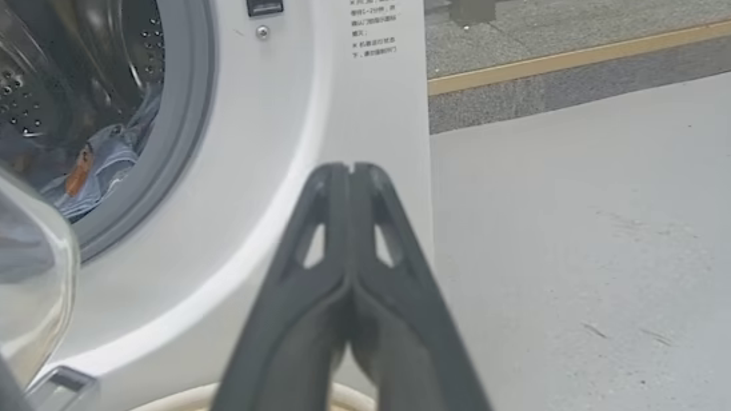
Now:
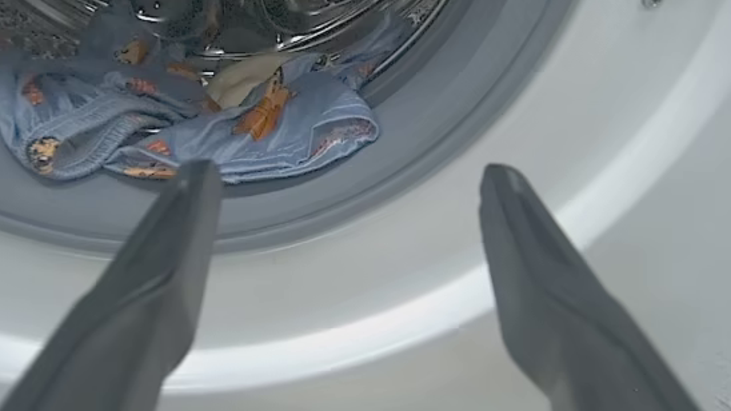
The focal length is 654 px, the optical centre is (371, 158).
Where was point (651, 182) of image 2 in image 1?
[319, 151]
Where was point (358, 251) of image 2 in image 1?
[150, 254]
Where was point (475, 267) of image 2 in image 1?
[243, 244]
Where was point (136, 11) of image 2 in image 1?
[21, 131]
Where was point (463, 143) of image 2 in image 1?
[185, 160]
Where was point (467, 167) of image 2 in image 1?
[198, 174]
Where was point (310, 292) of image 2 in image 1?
[128, 293]
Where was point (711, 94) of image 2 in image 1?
[328, 83]
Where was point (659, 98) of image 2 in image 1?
[305, 94]
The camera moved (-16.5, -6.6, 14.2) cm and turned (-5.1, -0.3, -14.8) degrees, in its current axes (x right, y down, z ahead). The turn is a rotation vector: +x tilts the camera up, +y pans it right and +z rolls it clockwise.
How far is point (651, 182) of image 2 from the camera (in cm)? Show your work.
Same point in image 1: (319, 151)
Lens distortion: small
Corrected for the turn = (319, 151) rotated by (5.1, 0.3, 14.8) degrees = (333, 81)
Parallax in x = 333 − 651 = -318 px
Pixels from centre = 333 − 371 = -38 px
Depth = (focal length × move right − pixels from centre × move ahead) / parallax = (654 × (-16.5) − (-38) × 14.2) / (-318) = (-10791 − (-539.6)) / (-318) = -10251.4 / (-318) = 32.2 cm
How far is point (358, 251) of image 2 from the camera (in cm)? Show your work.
Same point in image 1: (150, 254)
Lens distortion: small
Corrected for the turn = (150, 254) rotated by (5.1, 0.3, 14.8) degrees = (145, 137)
Parallax in x = 145 − 358 = -213 px
Pixels from centre = 145 − 371 = -226 px
Depth = (focal length × move right − pixels from centre × move ahead) / parallax = (654 × (-16.5) − (-226) × 14.2) / (-213) = (-10791 − (-3209.2)) / (-213) = -7581.8 / (-213) = 35.6 cm
